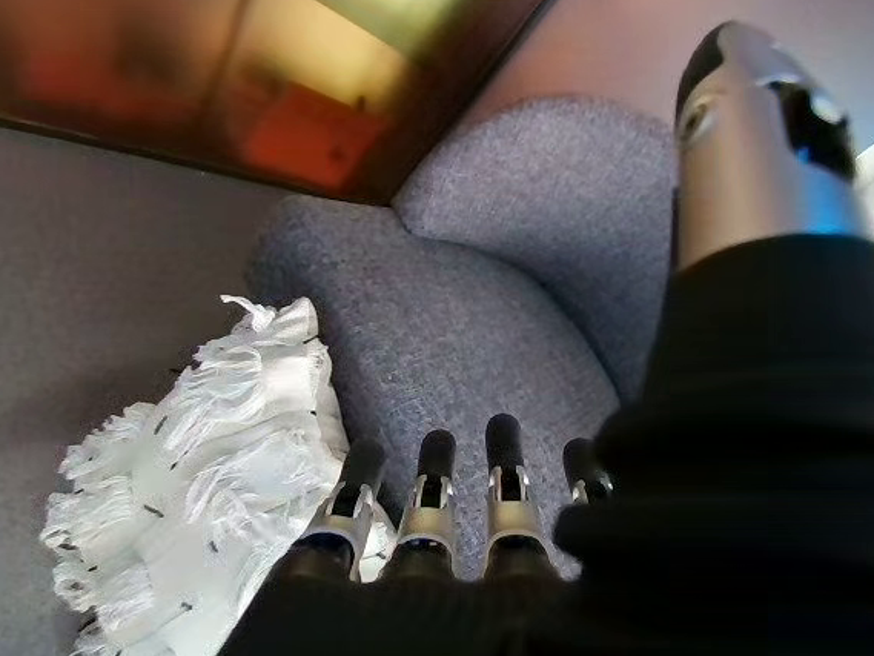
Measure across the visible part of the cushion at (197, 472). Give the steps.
Physical size ≈ 44.7 cm
Endpoints: (72, 649), (314, 309)
Apparent size = √((314 - 72)² + (649 - 309)²) = 417 px
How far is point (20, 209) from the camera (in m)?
0.727
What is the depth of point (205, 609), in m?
0.384
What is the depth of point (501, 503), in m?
0.114
